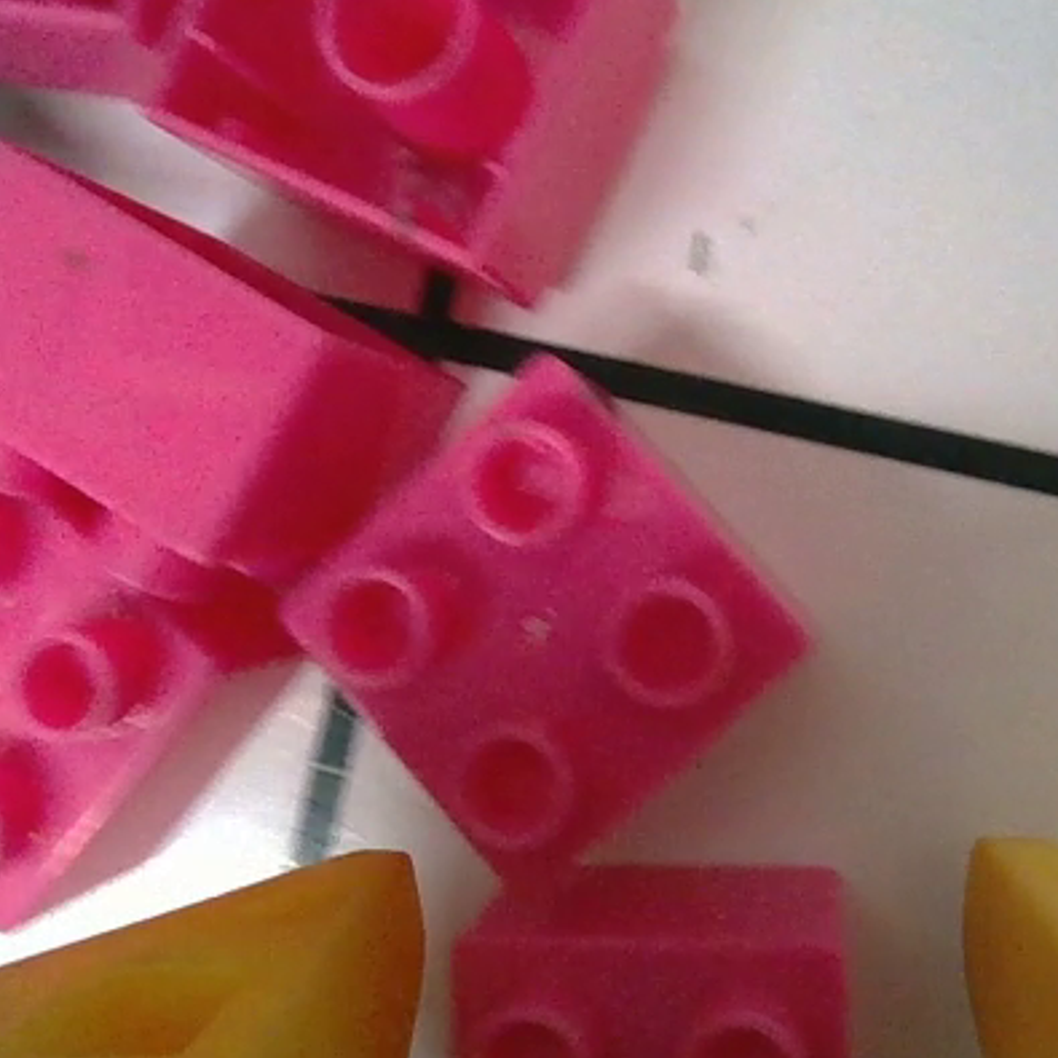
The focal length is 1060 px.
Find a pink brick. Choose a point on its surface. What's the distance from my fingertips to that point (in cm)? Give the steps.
Where the fingertips would meet: pixel (686, 902), depth ≈ 9.3 cm
Pink brick: pixel (649, 1003), depth ≈ 8.0 cm
Forward = object depth − fingertip depth = 8.0 − 9.3 = -1.3 cm
Right of the fingertips ≈ -0.3 cm
Down from the fingertips ≈ 0.3 cm
Distance = √(forward² + right² + down²) = √((-1.3)² + (-0.3)² + 0.3²) = 1.4 cm
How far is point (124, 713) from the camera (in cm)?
8.6
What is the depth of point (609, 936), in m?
0.082
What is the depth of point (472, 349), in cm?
10.5
